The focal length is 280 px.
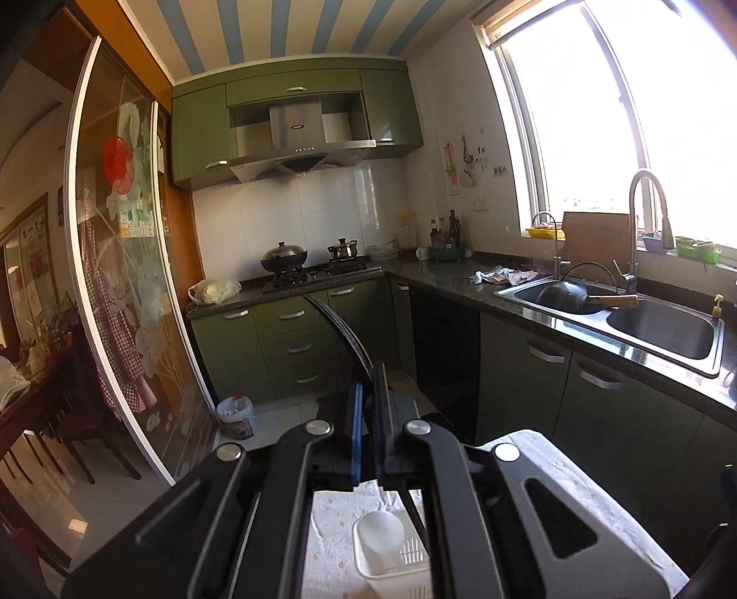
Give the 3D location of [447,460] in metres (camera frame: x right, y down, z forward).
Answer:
(0.022, 0.041, 0.064)

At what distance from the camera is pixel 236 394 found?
5.559 feet

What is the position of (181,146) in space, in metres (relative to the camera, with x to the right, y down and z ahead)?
(-1.227, -1.040, 1.378)

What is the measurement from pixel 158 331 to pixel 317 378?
3.499ft

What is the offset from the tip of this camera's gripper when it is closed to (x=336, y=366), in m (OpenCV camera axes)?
(-0.196, 0.385, 1.723)

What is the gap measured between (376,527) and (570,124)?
1.643 metres

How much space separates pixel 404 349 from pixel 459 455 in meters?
1.796

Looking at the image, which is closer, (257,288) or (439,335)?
(439,335)

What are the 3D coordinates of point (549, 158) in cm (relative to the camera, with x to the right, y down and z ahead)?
(97.5, -76.5, 112.6)

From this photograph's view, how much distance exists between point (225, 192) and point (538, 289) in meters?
2.131

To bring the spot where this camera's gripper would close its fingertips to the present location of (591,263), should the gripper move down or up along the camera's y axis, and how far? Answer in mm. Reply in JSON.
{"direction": "up", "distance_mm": 188}

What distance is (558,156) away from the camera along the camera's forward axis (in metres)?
1.065

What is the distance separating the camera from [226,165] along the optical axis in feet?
4.877

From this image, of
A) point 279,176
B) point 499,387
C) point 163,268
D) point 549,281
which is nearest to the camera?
point 499,387

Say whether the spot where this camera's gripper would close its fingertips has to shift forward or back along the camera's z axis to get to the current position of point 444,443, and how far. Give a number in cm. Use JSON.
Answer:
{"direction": "back", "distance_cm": 5.9}

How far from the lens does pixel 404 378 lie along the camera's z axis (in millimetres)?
1927

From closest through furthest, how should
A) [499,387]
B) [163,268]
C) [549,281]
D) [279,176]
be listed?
[499,387] < [549,281] < [163,268] < [279,176]

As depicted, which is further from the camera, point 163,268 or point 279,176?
point 279,176

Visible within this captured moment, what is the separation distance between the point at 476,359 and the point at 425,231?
1358 mm

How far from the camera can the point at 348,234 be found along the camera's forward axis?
7.284 ft

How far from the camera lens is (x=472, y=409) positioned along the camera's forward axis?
3.666ft

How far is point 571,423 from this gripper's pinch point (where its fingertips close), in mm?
764

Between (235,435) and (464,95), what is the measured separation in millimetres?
2563

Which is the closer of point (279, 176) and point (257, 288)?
point (257, 288)

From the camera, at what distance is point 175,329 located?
1.342m

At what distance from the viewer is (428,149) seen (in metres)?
1.839

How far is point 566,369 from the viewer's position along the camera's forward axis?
0.583 metres
